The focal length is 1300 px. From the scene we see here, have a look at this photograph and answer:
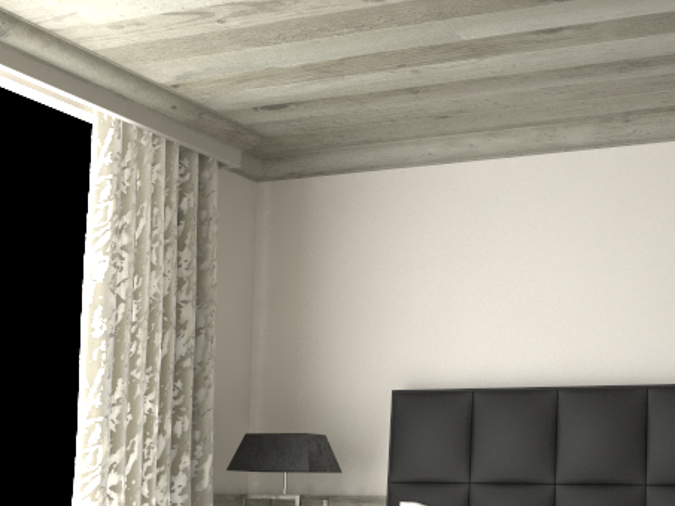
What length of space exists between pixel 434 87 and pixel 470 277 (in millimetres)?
1022

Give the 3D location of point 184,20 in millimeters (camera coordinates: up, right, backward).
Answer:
(809, -527, -4711)

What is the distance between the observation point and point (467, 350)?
588 cm

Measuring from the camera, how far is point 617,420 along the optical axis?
5344 millimetres

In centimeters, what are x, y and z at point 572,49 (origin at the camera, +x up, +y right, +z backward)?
(75, 87, -482)

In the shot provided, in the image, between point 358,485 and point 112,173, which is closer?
point 112,173

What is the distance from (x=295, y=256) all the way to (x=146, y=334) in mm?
1127

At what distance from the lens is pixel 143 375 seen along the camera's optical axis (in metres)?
5.48

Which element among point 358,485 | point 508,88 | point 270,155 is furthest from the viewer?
point 270,155

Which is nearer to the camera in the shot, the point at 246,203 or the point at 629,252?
the point at 629,252

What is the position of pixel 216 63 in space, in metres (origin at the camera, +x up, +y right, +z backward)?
(0.72, -0.45, -5.15)

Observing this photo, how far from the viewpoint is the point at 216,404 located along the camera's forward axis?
616 cm

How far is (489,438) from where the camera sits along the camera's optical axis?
5606 mm

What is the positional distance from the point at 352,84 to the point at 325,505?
1896 millimetres

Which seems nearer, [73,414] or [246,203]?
[73,414]

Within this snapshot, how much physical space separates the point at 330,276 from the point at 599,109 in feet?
5.15

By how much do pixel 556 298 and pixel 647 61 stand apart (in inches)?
49.0

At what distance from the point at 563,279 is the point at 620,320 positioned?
0.33 m

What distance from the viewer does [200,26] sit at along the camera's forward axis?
476 cm

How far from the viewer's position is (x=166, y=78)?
5.36 metres

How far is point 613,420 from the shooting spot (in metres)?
5.35

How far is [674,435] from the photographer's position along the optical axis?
17.1ft

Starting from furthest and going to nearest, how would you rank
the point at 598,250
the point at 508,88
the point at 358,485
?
the point at 358,485
the point at 598,250
the point at 508,88
